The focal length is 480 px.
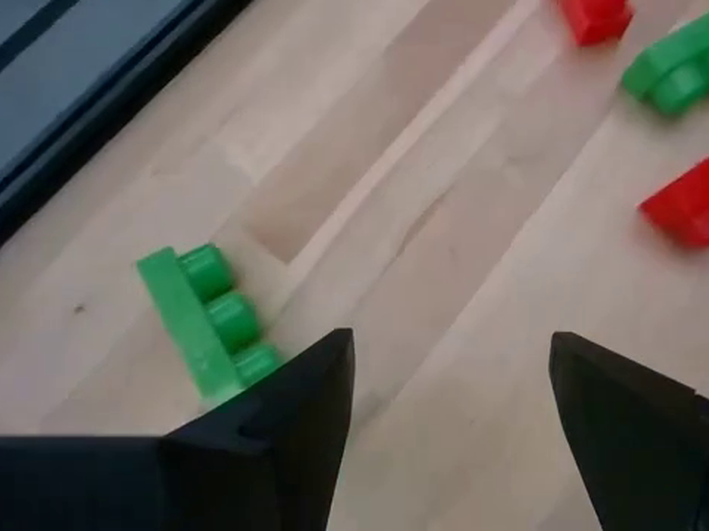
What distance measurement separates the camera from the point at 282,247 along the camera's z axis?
0.282 metres

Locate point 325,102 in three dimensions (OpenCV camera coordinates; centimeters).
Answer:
(-1.7, -10.3, 30.7)

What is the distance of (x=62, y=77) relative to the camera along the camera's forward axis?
31.9 cm

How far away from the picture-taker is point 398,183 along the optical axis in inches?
11.22

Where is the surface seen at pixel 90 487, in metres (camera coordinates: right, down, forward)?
(-0.020, 0.017, 0.037)

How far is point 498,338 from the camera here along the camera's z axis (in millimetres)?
252

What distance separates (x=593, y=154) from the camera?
27.6 centimetres

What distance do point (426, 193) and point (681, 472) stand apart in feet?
0.765

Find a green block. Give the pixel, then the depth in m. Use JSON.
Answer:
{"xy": [209, 316], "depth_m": 0.246}

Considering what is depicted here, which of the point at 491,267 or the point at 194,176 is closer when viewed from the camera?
the point at 491,267

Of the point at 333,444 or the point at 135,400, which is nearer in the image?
the point at 333,444

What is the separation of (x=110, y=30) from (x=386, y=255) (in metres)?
0.238

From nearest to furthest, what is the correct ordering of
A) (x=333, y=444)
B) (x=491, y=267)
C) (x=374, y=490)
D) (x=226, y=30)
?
(x=333, y=444), (x=374, y=490), (x=491, y=267), (x=226, y=30)

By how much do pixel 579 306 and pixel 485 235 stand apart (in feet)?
0.213

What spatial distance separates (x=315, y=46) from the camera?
32.0cm

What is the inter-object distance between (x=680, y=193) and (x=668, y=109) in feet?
0.213

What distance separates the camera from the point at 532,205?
271 millimetres

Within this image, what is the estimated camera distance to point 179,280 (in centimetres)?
24.9
